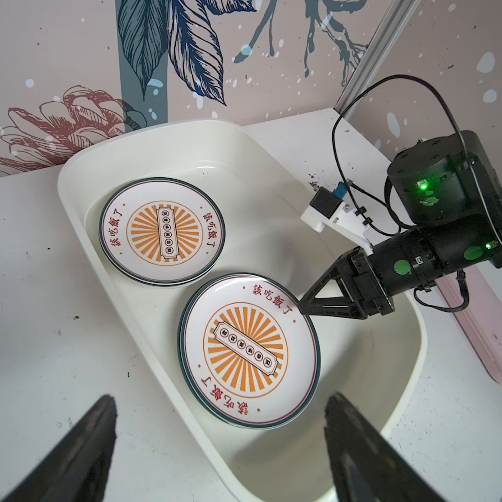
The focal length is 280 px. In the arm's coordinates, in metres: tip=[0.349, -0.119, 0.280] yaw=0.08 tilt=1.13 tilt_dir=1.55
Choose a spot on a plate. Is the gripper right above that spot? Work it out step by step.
Plate: at (248, 344)
Spot straight below the gripper: (166, 455)
Gap right in the image ~ 0.094 m
Gap up in the image ~ 0.112 m
Image right, in the arm's axes = (cos(yaw), sin(yaw)) = (cos(0.08), sin(0.08)) = (0.997, 0.080)
Image up, in the arm's axes = (-sin(yaw), cos(yaw)) = (-0.080, 0.997)
Move = gap right * image right + gap up * image up = 0.094 * (0.997, 0.080) + 0.112 * (-0.080, 0.997) = (0.085, 0.119) m
Goal = tip + move = (0.349, -0.119) + (0.085, 0.119) = (0.434, 0.000) m
Distance to move = sqrt(0.085**2 + 0.119**2) = 0.146 m
Lined up (within 0.02 m)? 0.146 >= 0.02, so no
